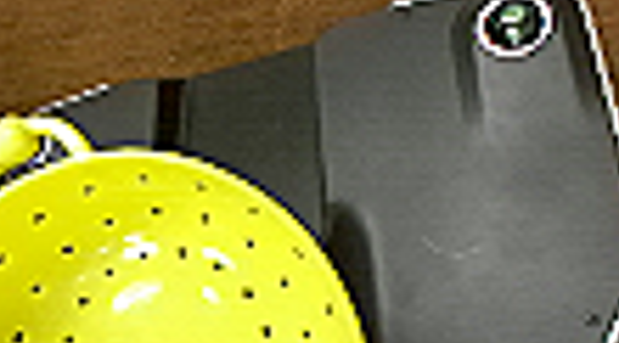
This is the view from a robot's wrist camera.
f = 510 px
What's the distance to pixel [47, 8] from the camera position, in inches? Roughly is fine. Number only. 36
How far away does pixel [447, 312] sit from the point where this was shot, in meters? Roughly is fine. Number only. 0.39
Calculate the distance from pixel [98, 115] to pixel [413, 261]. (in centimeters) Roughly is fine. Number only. 41
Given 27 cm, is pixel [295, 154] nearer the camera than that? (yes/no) no
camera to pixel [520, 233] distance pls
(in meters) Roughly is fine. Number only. 0.39
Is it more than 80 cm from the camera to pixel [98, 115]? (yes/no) no
